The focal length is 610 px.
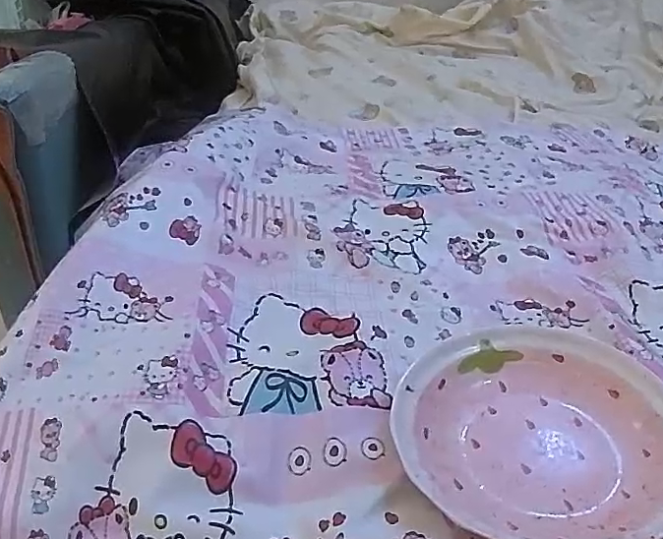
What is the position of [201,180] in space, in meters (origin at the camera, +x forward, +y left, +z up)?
(0.574, 0.126, 0.088)

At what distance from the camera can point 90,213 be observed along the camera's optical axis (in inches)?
23.48

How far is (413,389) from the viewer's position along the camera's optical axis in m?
0.38

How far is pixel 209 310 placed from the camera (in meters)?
0.44

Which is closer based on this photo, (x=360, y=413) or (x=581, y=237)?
(x=360, y=413)

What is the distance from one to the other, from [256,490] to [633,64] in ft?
4.45

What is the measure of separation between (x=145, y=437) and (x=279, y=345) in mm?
129

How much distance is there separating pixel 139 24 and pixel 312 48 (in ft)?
1.57

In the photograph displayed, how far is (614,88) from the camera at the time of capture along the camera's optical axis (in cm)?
116.1

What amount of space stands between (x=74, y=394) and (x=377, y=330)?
0.716ft

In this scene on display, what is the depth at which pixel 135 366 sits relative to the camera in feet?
1.25

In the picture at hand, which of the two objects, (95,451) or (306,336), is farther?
(306,336)

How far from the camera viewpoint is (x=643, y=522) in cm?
28.3

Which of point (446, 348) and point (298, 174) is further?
point (298, 174)

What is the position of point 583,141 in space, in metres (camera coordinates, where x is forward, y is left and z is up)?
(0.858, -0.374, 0.209)

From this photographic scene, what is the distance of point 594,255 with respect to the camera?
0.55 metres

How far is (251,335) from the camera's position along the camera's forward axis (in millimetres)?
441
